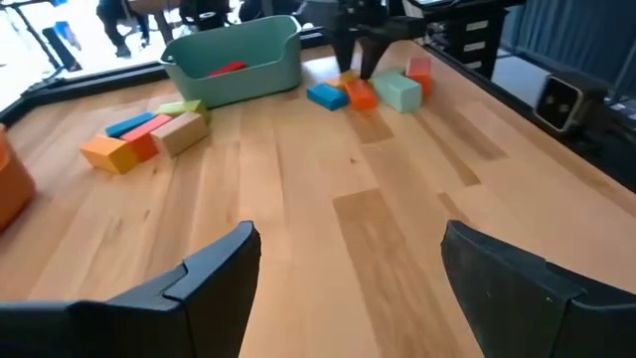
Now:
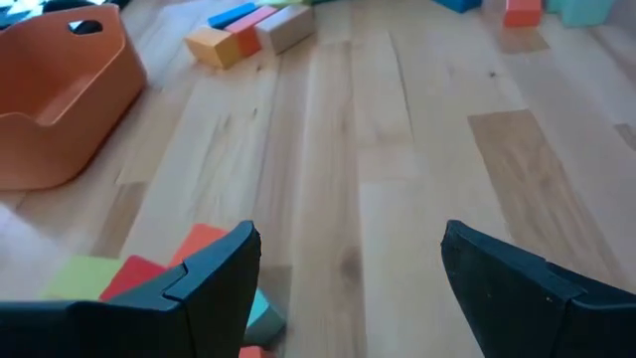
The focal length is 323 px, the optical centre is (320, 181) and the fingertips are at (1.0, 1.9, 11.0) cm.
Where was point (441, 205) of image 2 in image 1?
[310, 281]
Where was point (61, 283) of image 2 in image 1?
out of view
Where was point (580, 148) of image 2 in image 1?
[415, 216]
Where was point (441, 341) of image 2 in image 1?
out of view
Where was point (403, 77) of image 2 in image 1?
[283, 169]
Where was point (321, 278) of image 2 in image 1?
out of view
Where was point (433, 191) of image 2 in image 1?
[304, 269]
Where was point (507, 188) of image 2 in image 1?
[362, 259]
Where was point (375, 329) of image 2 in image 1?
out of view
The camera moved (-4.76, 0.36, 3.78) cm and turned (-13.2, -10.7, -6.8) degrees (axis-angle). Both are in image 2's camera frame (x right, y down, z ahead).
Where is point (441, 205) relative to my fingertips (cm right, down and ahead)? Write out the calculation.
Match in image 1: (310, 281)
Lens distortion: small
Corrected for the turn = (310, 281) rotated by (13.2, 10.7, 6.8) degrees = (363, 206)
Parallax in x = 363 - 441 = -78 px
Pixels from centre = 363 - 320 = 43 px
Depth = (focal length · move right - pixels from centre · move ahead) / parallax = (323 · (-4.76) - 43 · 3.78) / (-78) = (-1537.48 - 162.54) / (-78) = -1700.02 / (-78) = 21.8 cm
Right of the camera = (x - centre x) · depth / focal length = (441 - 320) · 21.8 / 323 = 8.2 cm
Down from the camera = (y - centre y) · depth / focal length = (205 - 181) · 21.8 / 323 = 1.6 cm
Offset = (right, down, depth) - fingertips = (8.2, 1.6, 21.8) - (1.0, 1.9, 11.0) = (7.2, -0.3, 10.8) cm
Between the fingers? no
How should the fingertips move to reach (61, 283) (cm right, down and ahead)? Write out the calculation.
Match in image 1: out of view, so can't triangulate
Depth by eye ≈ 20.8 cm
Right of the camera ≈ -17.0 cm
Down from the camera ≈ 6.7 cm
Offset = (right, down, depth) - fingertips = (-17.0, 6.7, 20.8) - (1.0, 1.9, 11.0) = (-18.0, 4.8, 9.8) cm
Between the fingers? no
